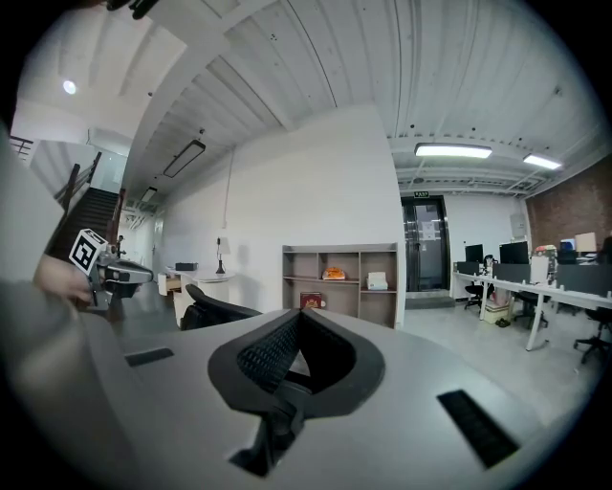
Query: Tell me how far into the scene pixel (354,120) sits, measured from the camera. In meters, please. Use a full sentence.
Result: Measured from the camera, pixel (354,120) is 1.186 m away.
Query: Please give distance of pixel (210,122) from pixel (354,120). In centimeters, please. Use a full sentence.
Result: A string stretched from pixel (210,122) to pixel (354,120) would measure 176.4 cm.
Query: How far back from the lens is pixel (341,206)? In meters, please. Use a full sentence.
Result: Pixel (341,206) lies at roughly 1.170 m from the camera.
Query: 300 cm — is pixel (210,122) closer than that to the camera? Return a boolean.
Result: True
